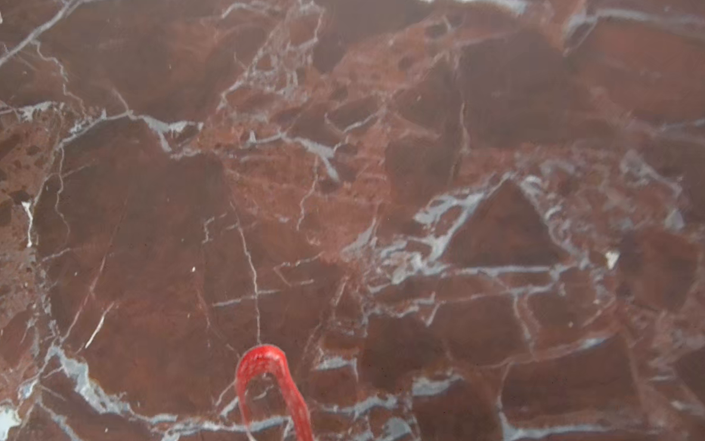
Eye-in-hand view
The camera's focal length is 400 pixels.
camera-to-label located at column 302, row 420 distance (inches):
5.6
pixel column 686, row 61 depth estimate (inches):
8.6
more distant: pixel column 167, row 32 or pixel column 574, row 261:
pixel column 167, row 32
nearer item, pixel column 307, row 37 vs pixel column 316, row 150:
pixel column 316, row 150
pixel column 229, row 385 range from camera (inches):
5.8
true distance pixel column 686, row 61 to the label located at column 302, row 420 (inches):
9.0
